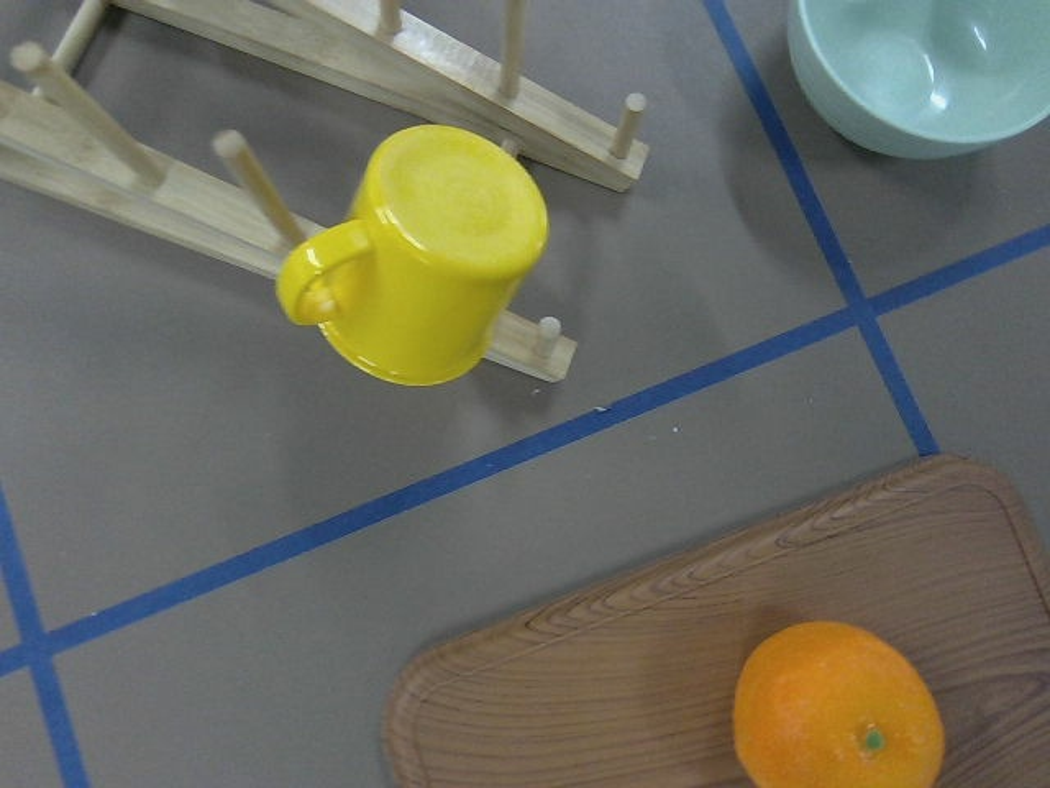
Counting items across the picture from one side, which side, right or left, should you count from for the yellow cup at (406, 286) to be counted after the orange at (832, 710)?
right
Would a person facing the camera see the yellow cup at (406, 286) to the right of the orange at (832, 710)?
yes
Suppose the image is mirrored across its horizontal midline. Is the green bowl at (913, 77) then right or left of centre?
right
Suppose the image is a map with north at the bottom. Is the orange at (832, 710) north of the yellow cup at (406, 286)?
yes
